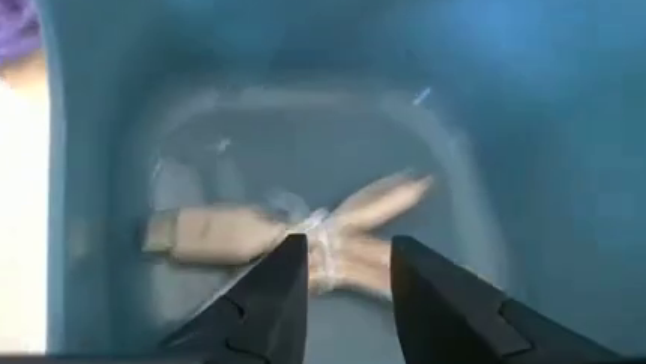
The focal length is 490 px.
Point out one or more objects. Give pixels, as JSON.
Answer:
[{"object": "beige USB cable", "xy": [281, 233]}]

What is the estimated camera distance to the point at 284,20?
0.575 ft

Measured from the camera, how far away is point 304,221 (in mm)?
192

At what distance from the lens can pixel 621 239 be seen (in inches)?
7.14

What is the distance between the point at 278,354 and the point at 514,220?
176 mm

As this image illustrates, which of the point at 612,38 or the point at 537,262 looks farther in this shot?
the point at 537,262

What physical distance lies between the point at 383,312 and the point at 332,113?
86mm

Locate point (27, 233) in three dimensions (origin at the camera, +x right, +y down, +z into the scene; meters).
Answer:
(-0.099, 0.017, 0.159)

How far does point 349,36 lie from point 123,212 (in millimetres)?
108

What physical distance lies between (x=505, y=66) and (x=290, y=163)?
0.096 m

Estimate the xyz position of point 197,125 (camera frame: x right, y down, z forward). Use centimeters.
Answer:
(-5.0, -2.2, 19.1)

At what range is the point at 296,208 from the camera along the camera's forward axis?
19.4 centimetres

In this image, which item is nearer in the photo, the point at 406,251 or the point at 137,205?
the point at 406,251

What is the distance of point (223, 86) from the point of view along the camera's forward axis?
196 millimetres

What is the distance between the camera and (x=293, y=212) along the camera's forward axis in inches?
7.59

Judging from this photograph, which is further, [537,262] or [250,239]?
[537,262]

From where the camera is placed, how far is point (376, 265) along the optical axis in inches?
7.55

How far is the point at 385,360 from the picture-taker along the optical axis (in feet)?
0.616
